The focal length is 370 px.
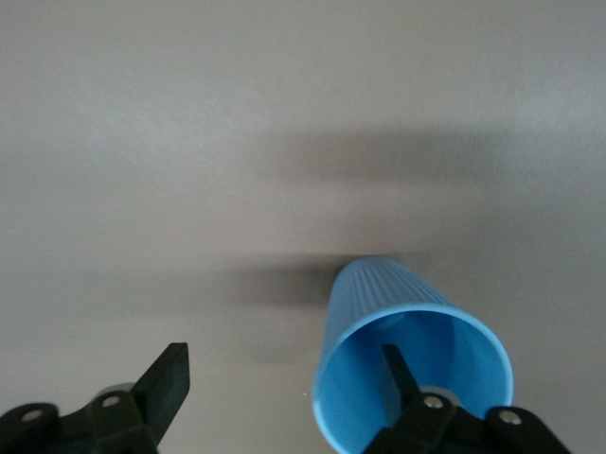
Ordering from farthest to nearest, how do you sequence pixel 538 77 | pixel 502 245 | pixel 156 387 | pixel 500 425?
pixel 502 245, pixel 538 77, pixel 156 387, pixel 500 425

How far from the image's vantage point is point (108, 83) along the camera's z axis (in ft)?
0.733

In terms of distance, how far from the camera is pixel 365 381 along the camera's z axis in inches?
8.04

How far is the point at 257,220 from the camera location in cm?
24.4

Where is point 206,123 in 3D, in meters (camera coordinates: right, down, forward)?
(-0.062, -0.067, 0.229)

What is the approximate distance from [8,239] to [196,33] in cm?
18.8

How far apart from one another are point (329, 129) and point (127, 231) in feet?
0.494

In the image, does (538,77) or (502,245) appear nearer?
(538,77)

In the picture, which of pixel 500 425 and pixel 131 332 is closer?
pixel 500 425

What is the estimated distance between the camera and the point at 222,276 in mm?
253

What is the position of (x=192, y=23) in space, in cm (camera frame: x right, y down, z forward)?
(-6.7, -12.3, 21.5)

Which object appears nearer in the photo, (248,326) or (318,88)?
(318,88)

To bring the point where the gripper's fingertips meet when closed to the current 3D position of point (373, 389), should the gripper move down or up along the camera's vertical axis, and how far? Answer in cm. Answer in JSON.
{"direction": "down", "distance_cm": 2.5}

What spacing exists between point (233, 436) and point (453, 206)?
23.9 centimetres

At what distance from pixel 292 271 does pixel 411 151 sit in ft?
0.365

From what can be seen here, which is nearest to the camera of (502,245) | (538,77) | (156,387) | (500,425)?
(500,425)

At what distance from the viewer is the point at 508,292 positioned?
0.255m

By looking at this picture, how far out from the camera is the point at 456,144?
0.756 ft

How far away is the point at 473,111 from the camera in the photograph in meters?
0.226

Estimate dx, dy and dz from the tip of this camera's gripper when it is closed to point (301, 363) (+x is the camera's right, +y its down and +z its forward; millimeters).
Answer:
(7, 35, 105)

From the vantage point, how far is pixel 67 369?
0.892 feet

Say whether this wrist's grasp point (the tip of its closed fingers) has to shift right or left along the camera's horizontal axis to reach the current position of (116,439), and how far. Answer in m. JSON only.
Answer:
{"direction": "left", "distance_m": 0.036}

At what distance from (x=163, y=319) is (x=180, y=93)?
155 millimetres

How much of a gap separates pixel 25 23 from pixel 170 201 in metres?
0.131

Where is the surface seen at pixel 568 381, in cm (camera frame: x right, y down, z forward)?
(19.6, 11.2, 27.1)

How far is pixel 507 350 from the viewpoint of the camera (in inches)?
10.43

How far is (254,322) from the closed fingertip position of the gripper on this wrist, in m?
0.101
